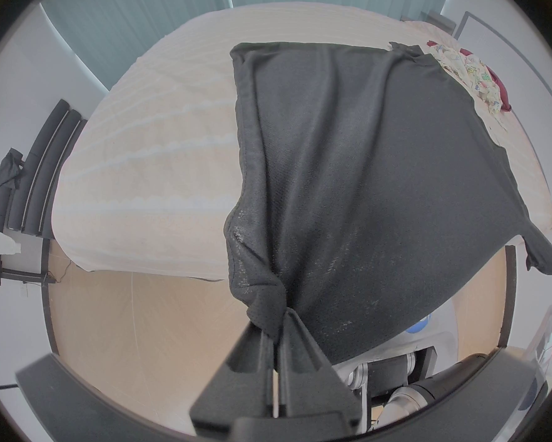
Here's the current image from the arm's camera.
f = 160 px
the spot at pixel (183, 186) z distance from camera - 157 mm
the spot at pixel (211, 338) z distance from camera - 503 mm
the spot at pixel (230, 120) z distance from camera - 178 mm
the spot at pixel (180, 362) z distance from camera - 472 mm
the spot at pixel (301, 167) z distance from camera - 138 mm
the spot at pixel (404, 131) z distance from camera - 152 mm
